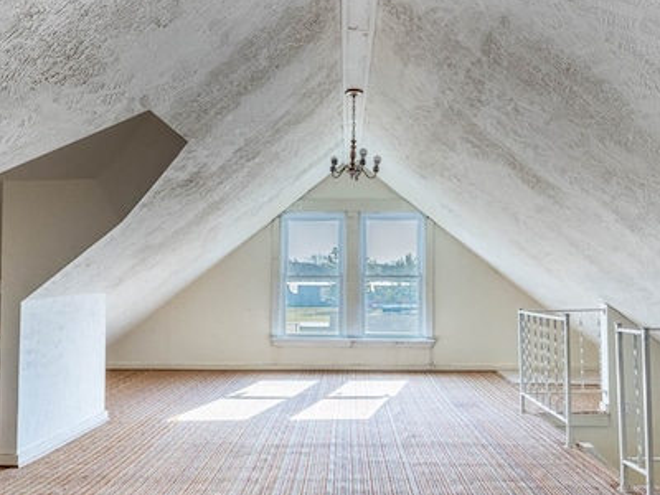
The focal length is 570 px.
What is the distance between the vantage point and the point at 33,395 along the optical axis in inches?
134

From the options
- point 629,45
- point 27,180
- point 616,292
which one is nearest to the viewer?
point 629,45

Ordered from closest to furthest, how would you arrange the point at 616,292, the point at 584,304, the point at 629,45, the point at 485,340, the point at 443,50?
the point at 629,45
the point at 443,50
the point at 616,292
the point at 584,304
the point at 485,340

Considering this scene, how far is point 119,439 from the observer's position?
3.81 metres

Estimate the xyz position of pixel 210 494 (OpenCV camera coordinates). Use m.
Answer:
(-0.60, 1.23, 2.79)

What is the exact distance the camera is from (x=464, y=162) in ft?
12.5

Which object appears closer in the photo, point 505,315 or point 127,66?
point 127,66

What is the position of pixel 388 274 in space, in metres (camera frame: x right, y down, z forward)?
(0.74, 0.35, 7.10)

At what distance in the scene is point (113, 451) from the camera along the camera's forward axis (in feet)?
11.6

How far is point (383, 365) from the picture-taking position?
6818 mm

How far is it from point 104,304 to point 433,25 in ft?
10.6

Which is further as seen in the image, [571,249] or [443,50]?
[571,249]

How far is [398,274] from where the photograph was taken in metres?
7.10

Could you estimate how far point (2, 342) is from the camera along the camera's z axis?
3.28 metres

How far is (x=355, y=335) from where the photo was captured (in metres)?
6.96

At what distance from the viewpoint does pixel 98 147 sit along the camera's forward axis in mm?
3207

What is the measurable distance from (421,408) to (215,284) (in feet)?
10.7

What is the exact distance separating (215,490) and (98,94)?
1.96 metres

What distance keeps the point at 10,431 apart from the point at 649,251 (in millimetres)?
3734

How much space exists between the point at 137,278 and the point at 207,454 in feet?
5.72

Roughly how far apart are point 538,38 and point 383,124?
235cm

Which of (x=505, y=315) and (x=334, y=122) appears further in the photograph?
(x=505, y=315)

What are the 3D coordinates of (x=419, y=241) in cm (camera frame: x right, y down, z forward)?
(113, -7, 713)
